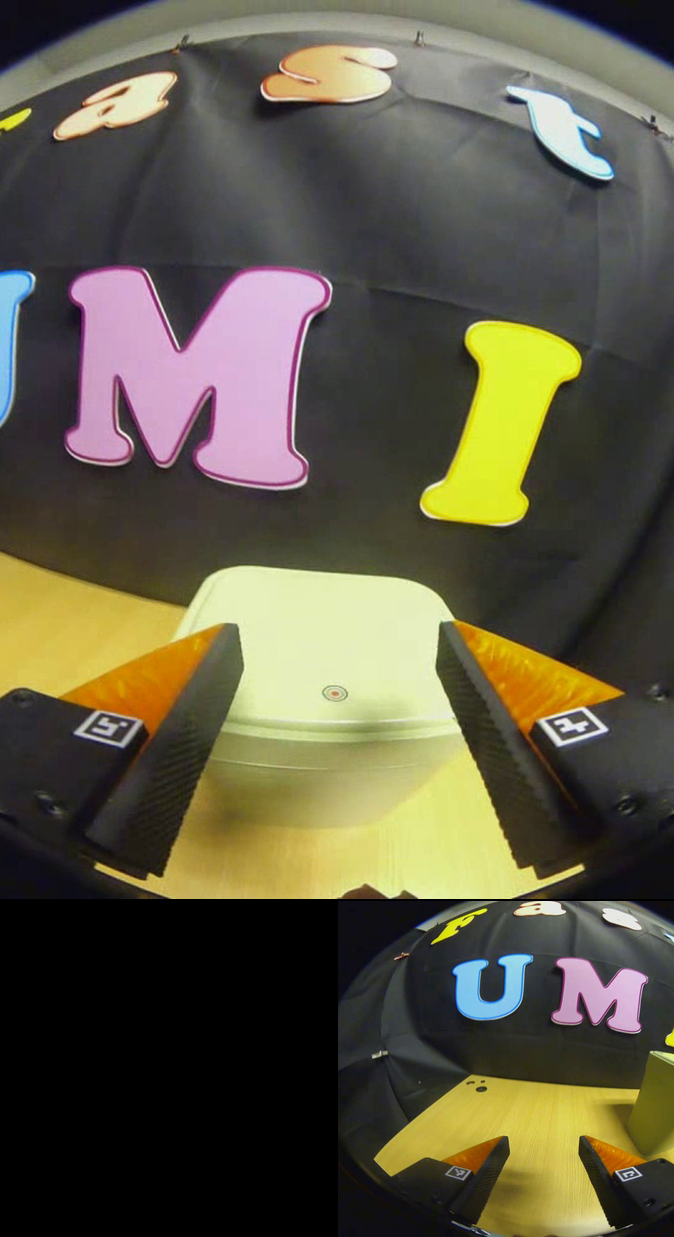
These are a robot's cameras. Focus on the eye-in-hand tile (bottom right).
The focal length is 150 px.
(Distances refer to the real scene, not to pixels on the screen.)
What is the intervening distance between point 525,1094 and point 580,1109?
24.2 centimetres

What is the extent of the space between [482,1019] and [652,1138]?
2.387ft

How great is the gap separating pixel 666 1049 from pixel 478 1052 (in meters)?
0.862

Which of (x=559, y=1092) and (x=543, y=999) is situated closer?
(x=543, y=999)

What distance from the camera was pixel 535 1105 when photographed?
0.543m

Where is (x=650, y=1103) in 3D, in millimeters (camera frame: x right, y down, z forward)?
(340, 95, 224)

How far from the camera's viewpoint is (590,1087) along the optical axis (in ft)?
2.059

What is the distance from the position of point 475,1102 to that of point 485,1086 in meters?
0.137

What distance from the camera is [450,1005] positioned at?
0.591 metres

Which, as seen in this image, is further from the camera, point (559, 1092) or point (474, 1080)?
point (474, 1080)

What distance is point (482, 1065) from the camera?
0.732 m

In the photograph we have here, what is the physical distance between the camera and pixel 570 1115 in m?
0.467

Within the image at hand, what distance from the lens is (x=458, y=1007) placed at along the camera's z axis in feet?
1.910

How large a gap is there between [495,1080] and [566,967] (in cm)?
66.1

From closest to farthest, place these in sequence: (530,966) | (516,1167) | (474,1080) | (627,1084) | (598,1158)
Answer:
(598,1158), (516,1167), (530,966), (627,1084), (474,1080)

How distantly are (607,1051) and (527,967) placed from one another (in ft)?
1.580

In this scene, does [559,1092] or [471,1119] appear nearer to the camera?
[471,1119]

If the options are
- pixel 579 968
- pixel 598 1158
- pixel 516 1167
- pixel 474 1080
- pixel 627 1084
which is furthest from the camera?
pixel 474 1080

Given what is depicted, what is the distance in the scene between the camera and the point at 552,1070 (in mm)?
628

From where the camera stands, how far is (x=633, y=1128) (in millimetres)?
288

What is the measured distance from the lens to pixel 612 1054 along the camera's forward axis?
0.479 m

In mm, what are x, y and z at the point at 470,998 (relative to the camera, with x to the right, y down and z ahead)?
(-167, -329, 547)

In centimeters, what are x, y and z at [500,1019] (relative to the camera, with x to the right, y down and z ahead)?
(-2.9, -22.2, 57.2)
